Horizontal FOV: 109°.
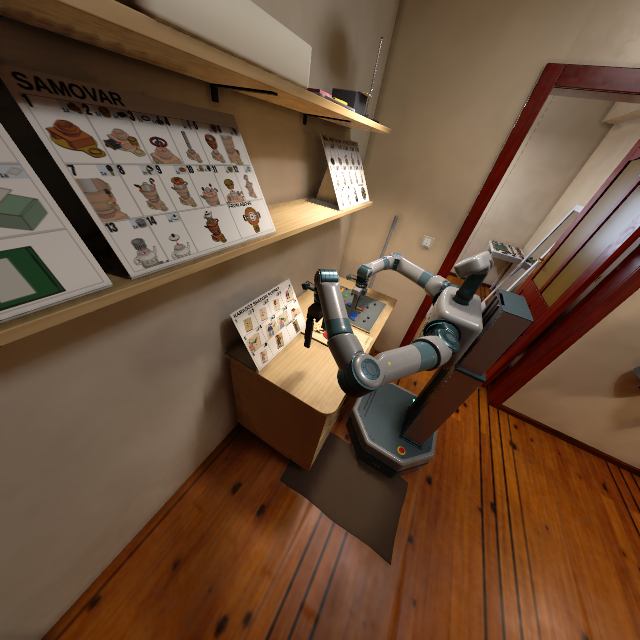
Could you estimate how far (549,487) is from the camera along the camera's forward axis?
1579 mm

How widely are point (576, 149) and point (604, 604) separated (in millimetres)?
4398

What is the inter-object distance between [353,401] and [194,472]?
116.8 cm

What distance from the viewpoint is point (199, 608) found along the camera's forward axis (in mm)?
975

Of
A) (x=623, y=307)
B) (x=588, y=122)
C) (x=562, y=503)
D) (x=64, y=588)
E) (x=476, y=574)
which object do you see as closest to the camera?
(x=64, y=588)

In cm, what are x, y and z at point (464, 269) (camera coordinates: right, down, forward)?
(54.7, -19.1, 86.1)

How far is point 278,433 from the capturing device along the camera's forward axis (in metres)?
1.32

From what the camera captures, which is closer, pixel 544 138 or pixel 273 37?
pixel 273 37

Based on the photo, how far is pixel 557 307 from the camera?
1.63 m

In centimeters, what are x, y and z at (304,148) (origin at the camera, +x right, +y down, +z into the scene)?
(-6.9, -76.6, 101.6)

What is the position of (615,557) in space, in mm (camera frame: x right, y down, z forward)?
(1727, 1388, 1330)

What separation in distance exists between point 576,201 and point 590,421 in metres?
2.57

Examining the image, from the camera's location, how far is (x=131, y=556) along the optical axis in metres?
1.06

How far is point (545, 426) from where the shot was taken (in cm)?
190.3

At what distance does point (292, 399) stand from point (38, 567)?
949 millimetres

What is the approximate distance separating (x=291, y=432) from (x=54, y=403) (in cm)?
92.1

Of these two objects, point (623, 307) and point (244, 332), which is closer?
point (244, 332)

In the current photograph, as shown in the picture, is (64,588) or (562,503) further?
(562,503)

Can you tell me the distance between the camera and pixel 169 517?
1.18 meters

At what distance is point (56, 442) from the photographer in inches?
24.77

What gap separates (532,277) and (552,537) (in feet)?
6.54

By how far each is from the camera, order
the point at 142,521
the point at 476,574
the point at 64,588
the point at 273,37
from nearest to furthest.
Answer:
the point at 273,37 < the point at 64,588 < the point at 142,521 < the point at 476,574

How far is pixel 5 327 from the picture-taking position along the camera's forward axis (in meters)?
0.30
